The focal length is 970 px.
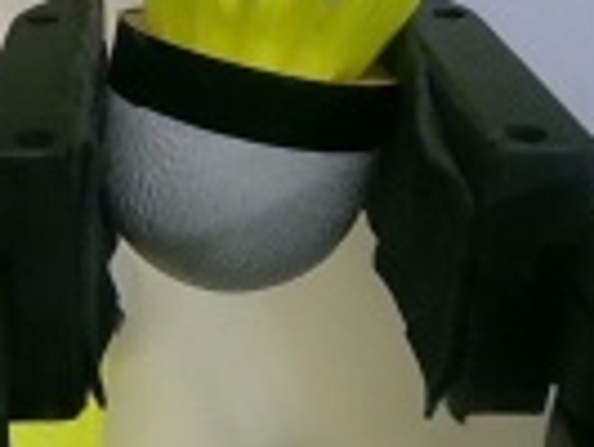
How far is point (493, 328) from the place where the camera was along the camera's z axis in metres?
0.09

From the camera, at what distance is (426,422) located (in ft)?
0.92

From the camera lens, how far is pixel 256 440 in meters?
0.27

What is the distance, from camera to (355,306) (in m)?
0.28

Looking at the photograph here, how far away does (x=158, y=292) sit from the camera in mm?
266

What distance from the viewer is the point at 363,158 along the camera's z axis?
9.7 centimetres

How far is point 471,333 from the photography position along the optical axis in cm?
8.4

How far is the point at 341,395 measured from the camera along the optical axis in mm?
277
